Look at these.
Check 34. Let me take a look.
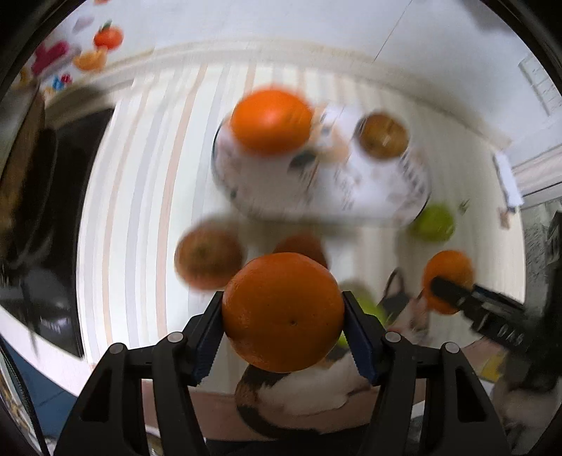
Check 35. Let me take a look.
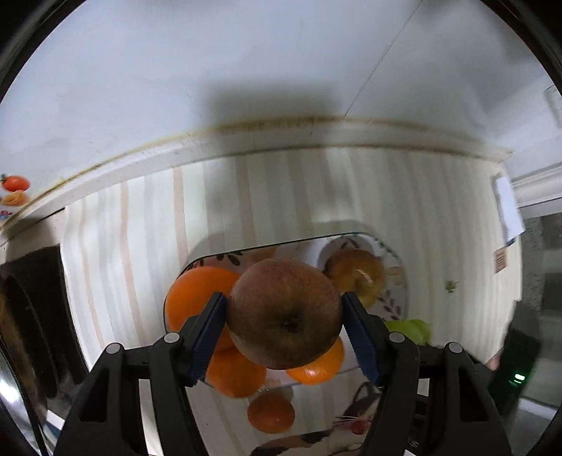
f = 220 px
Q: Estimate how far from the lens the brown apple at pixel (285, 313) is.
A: ~3 inches
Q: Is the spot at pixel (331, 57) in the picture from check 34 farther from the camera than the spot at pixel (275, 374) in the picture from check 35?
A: yes
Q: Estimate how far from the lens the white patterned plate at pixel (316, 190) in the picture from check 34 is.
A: ~9 inches
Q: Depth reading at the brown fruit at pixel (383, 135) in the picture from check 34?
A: ~8 inches
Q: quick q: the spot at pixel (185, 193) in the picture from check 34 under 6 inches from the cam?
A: no
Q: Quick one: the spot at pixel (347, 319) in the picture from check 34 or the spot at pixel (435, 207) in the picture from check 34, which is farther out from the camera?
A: the spot at pixel (435, 207) in the picture from check 34
